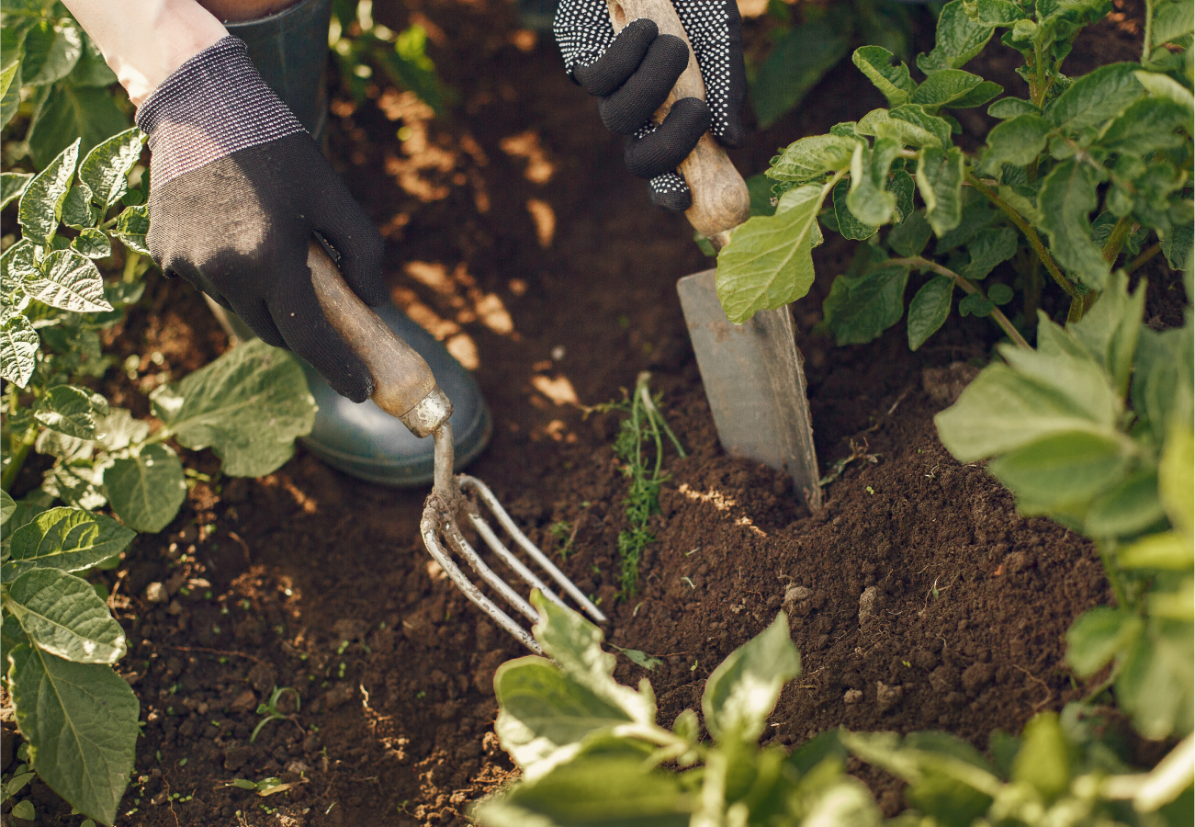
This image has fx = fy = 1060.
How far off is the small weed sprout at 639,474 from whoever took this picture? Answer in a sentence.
The camera is 26.3 in from the small weed sprout at 639,474.

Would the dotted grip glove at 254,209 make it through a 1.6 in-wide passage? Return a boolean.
False

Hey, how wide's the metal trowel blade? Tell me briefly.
Roughly 2.4 in.

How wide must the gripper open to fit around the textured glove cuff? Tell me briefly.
Best guess: 2.6 in.

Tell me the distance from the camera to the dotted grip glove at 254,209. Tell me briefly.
Approximately 20.8 in.

